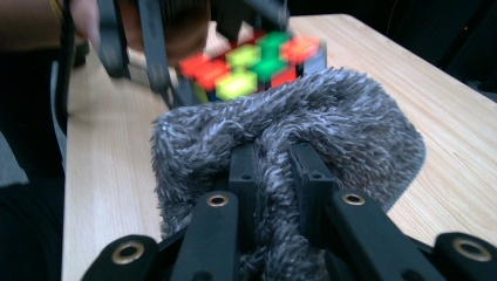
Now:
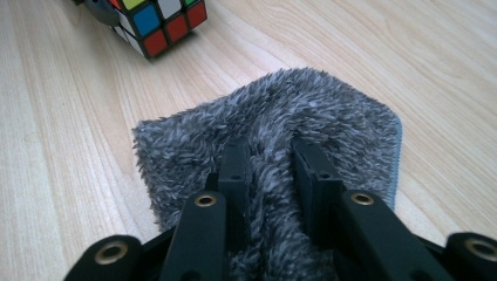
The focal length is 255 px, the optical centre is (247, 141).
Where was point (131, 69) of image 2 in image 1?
hidden
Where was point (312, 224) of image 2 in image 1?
on the gripper
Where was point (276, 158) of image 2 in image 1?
moved
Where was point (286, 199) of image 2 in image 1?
moved
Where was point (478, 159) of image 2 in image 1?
out of view
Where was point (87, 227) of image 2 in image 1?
out of view
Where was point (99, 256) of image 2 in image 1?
on the gripper
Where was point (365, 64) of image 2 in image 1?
[413, 207]
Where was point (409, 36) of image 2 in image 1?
[443, 185]
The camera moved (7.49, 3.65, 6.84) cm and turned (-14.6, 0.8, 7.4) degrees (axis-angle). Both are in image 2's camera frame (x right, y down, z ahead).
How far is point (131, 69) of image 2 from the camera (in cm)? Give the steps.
Same point in image 1: hidden, so can't triangulate
Depth ≈ 17.8 cm
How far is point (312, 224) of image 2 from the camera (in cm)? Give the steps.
Same point in image 1: it moves with the camera, so can't triangulate
Depth ≈ 7.9 cm
